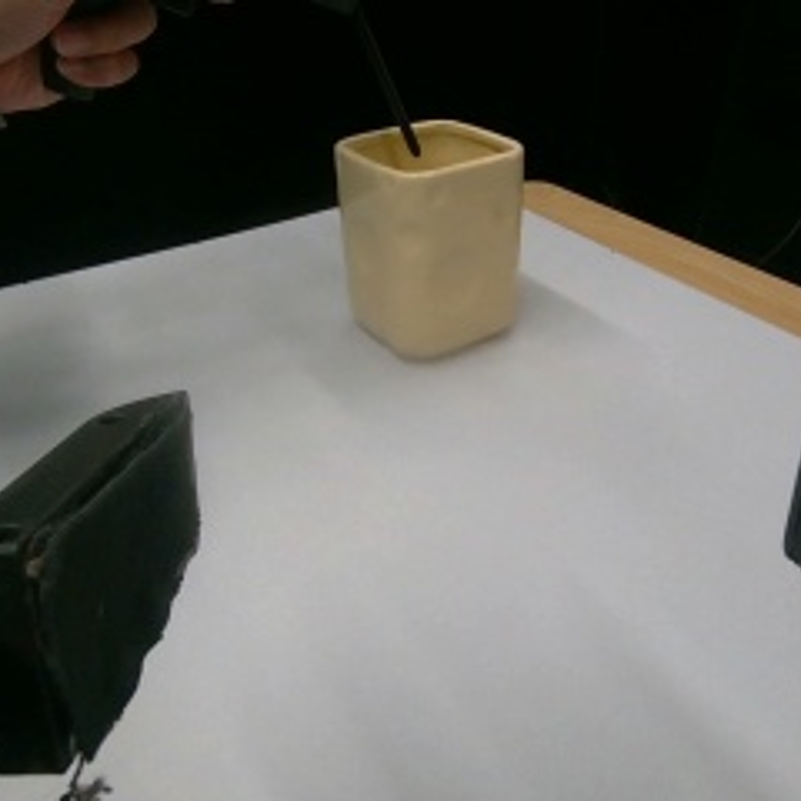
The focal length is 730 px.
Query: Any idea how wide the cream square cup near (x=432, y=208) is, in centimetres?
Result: 9.6 cm
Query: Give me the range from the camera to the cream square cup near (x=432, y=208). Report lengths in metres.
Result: 0.355 m
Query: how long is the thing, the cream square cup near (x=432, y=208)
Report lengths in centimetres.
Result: 13.9 cm
